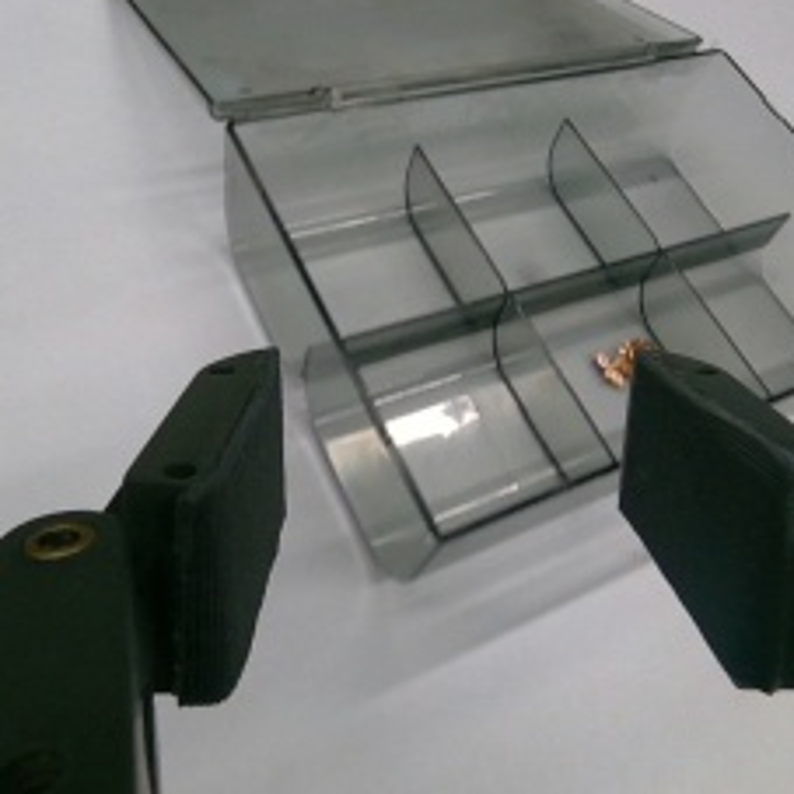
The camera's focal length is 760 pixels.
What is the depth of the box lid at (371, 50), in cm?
25.7
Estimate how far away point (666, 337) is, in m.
0.248
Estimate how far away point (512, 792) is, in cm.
17.5
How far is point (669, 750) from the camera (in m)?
0.187
